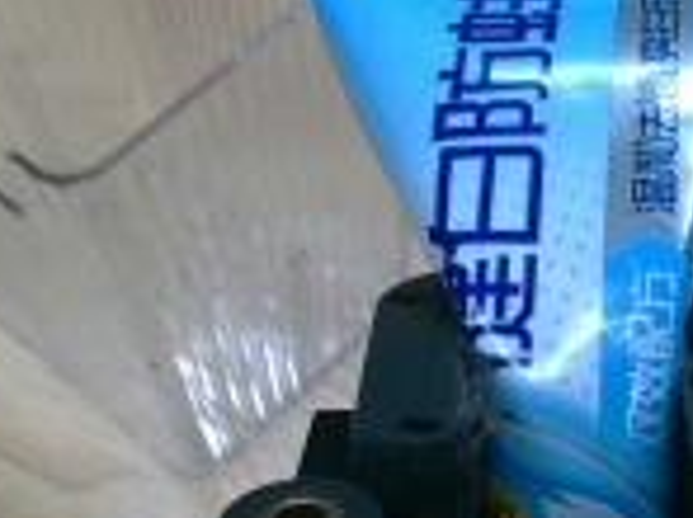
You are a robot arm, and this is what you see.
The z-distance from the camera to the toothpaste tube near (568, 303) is 8.7 centimetres.
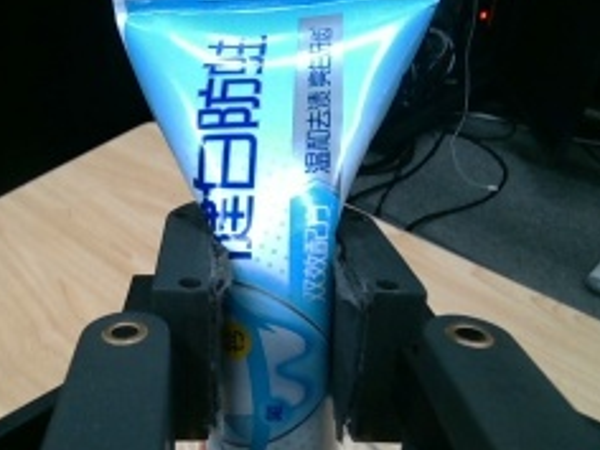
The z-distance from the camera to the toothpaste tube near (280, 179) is 8.9 centimetres.
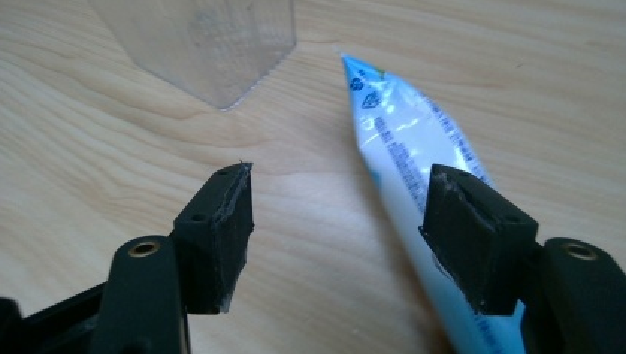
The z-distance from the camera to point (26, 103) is 23.0 centimetres.
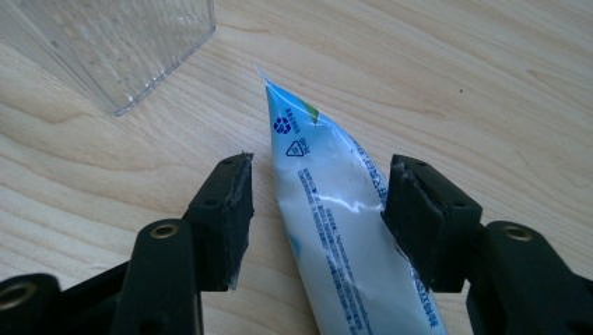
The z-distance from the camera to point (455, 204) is 7.1 centimetres.
